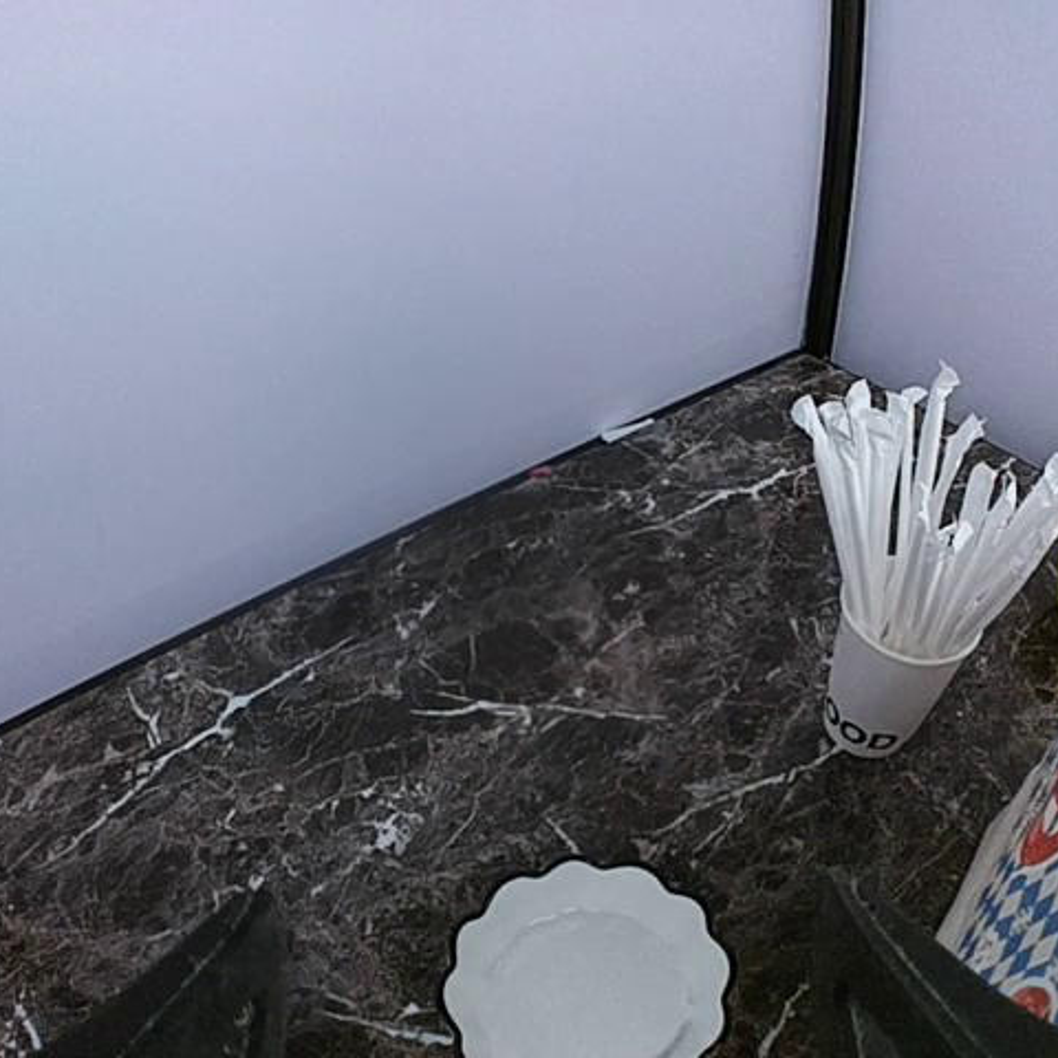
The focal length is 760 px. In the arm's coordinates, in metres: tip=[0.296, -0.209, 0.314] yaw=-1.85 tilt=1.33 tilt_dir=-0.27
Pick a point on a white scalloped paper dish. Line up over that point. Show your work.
White scalloped paper dish: at (587, 959)
Going straight down, the gripper lands: below the image
Offset right in the image: about 0.009 m
Offset up in the image: about 0.098 m
Image right, in the arm's axes = (cos(yaw), sin(yaw)) = (cos(-1.85), sin(-1.85)) = (-0.276, -0.961)
Image up, in the arm's axes = (-sin(yaw), cos(yaw)) = (0.961, -0.276)
Move = offset right * image right + offset up * image up = 0.009 * (-0.276, -0.961) + 0.098 * (0.961, -0.276) = (0.092, -0.036) m
New position = tip + move = (0.296, -0.209) + (0.092, -0.036) = (0.388, -0.245) m
Length of the move = sqrt(0.092^2 + (-0.036)^2) = 0.099 m
Already lined up (within 0.02 m)? 0.099 >= 0.02, so no
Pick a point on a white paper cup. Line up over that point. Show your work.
White paper cup: at (882, 695)
Going straight down, the gripper lands: below the image
Offset right in the image: about 0.185 m
Offset up in the image: about 0.212 m
Image right, in the arm's axes = (cos(yaw), sin(yaw)) = (cos(-1.85), sin(-1.85)) = (-0.276, -0.961)
Image up, in the arm's axes = (-sin(yaw), cos(yaw)) = (0.961, -0.276)
Move = offset right * image right + offset up * image up = 0.185 * (-0.276, -0.961) + 0.212 * (0.961, -0.276) = (0.153, -0.236) m
New position = tip + move = (0.296, -0.209) + (0.153, -0.236) = (0.449, -0.445) m
Length of the move = sqrt(0.153^2 + (-0.236)^2) = 0.281 m
Already lined up (within 0.02 m)? 0.281 >= 0.02, so no
